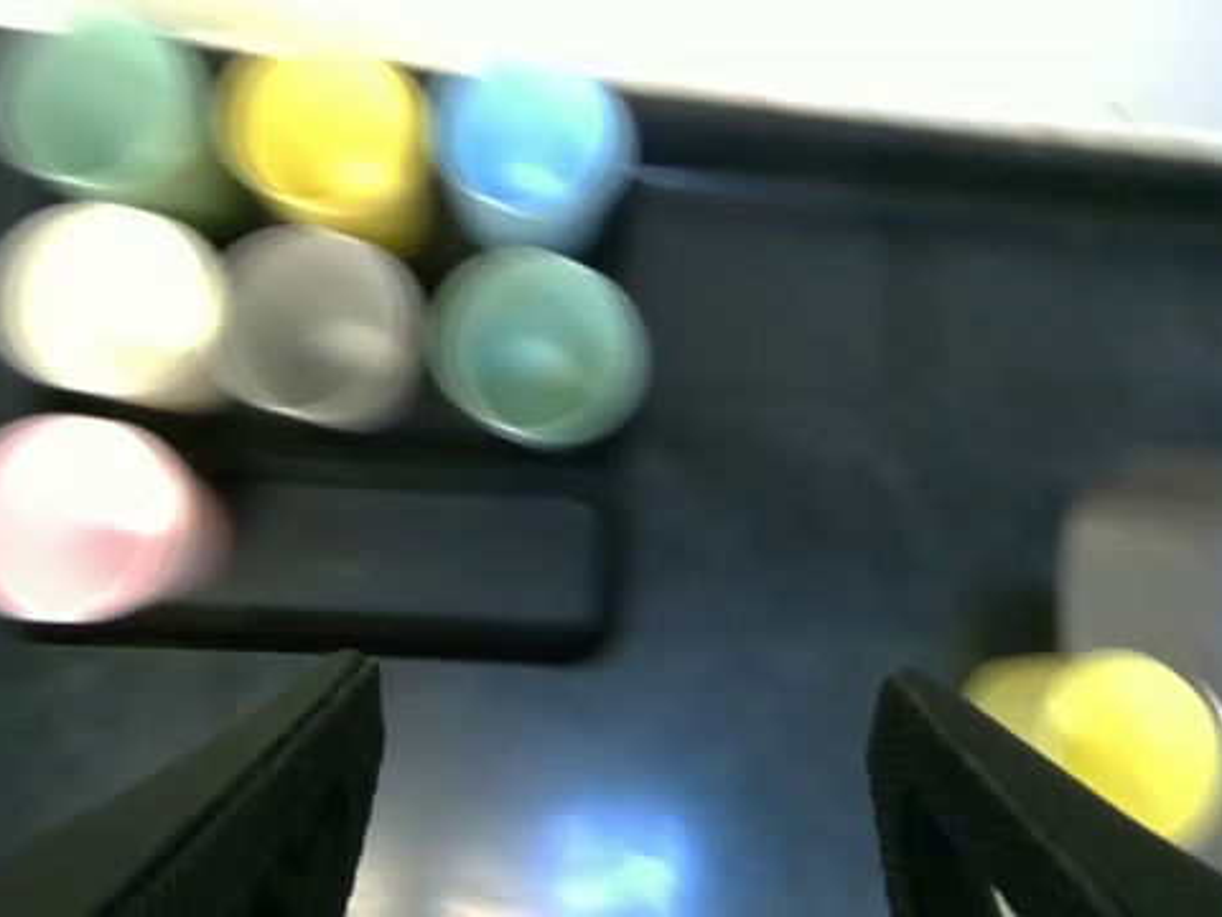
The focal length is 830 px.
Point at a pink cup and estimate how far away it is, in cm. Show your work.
Position in the image: (80, 520)
Opposite edges: (80, 416), (80, 622)
Apparent size = 622 - 416 = 206 px
Real size ≈ 7.5 cm
Distance = focal length × real size / apparent size = 830 × 7.5 / 206 = 30.2 cm
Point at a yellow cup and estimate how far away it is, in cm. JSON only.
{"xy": [324, 115], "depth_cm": 34.6}
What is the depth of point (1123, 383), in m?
0.464
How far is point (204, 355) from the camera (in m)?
0.322
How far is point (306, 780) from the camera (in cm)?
7.5
